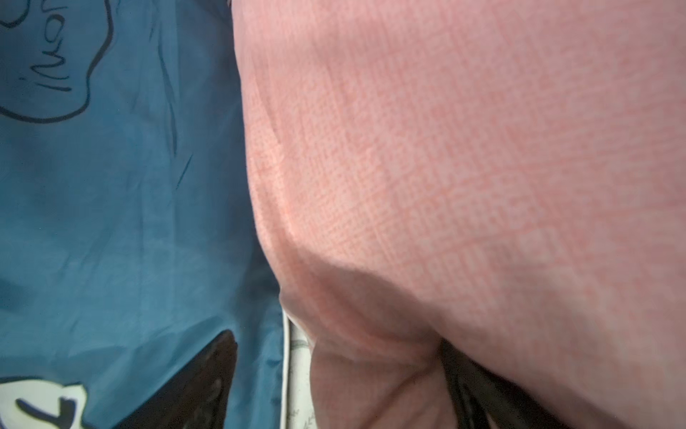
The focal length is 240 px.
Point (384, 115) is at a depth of 6.6 cm.
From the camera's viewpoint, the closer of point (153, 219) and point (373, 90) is point (373, 90).
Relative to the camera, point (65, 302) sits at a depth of 13.0 cm.
